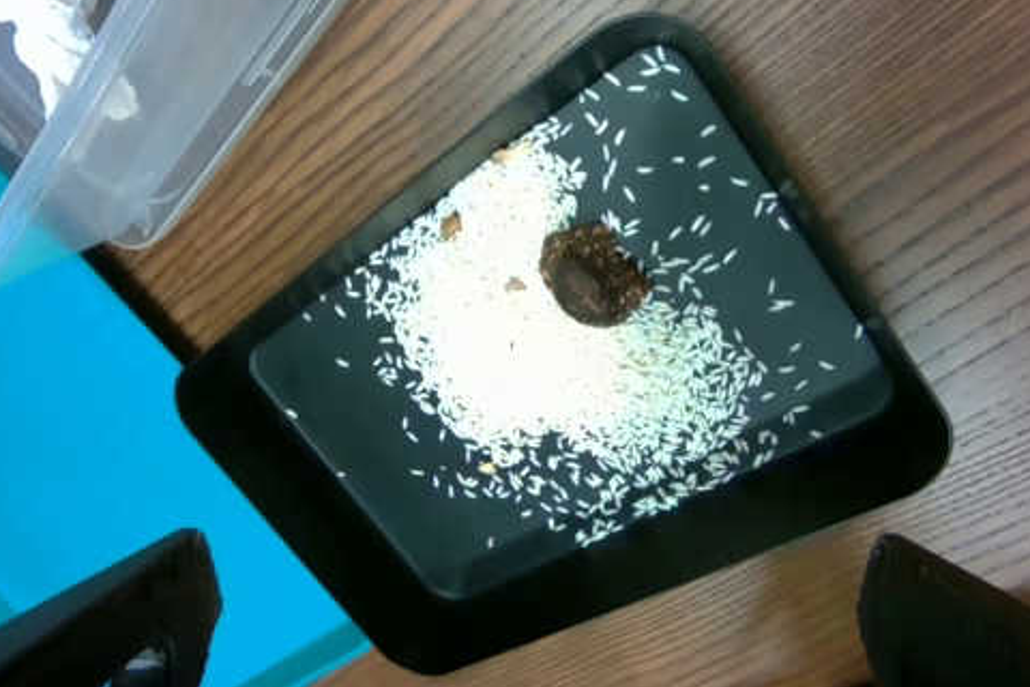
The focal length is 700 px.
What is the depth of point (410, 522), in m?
0.351
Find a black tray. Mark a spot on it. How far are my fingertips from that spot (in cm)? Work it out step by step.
Where the fingertips would meet: pixel (533, 570), depth ≈ 9.5 cm
Black tray: pixel (447, 595), depth ≈ 36.1 cm
Forward = object depth - fingertip depth = 36.1 - 9.5 = 26.6 cm
Right of the fingertips ≈ -4.5 cm
Down from the fingertips ≈ 11.1 cm
Total distance = sqrt(forward^2 + right^2 + down^2) = sqrt(26.6^2 + (-4.5)^2 + 11.1^2) = 29.2 cm
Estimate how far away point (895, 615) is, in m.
0.086
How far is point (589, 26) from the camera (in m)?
0.248
